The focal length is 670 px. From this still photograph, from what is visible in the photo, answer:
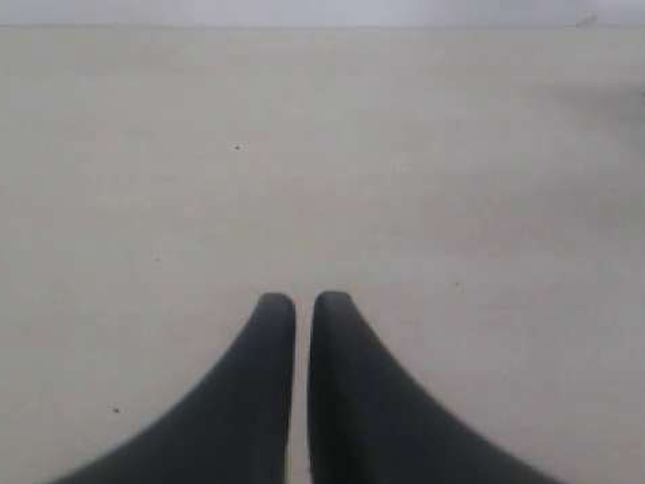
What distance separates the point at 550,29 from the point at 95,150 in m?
0.473

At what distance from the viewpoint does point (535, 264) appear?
398 mm

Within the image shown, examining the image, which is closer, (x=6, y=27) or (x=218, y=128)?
(x=218, y=128)

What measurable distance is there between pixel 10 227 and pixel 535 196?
13.20 inches

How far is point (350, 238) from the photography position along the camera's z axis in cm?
41.0

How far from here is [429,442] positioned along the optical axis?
0.251ft

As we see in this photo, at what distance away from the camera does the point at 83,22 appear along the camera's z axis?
2.133 feet

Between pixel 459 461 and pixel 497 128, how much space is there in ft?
1.561

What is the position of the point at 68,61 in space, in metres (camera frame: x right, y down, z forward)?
(-0.228, -0.162, 0.589)

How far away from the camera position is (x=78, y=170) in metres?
0.457

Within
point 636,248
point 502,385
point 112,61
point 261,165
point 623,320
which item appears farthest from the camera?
point 112,61

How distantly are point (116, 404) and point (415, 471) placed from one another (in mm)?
269

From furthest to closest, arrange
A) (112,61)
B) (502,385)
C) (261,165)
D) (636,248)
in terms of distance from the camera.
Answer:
(112,61)
(261,165)
(636,248)
(502,385)

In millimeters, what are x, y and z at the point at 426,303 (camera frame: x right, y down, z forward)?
(57, 33, 369)

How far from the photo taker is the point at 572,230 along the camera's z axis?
424 millimetres

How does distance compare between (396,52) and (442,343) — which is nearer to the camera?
(442,343)

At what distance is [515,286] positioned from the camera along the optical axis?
0.382m

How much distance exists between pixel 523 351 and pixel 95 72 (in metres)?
0.427

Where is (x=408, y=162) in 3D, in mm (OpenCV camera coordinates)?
(62, -57, 477)

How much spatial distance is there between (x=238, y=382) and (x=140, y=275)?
0.299 meters

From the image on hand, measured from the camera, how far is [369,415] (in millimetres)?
82

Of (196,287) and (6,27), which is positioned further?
(6,27)

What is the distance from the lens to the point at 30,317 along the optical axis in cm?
35.2
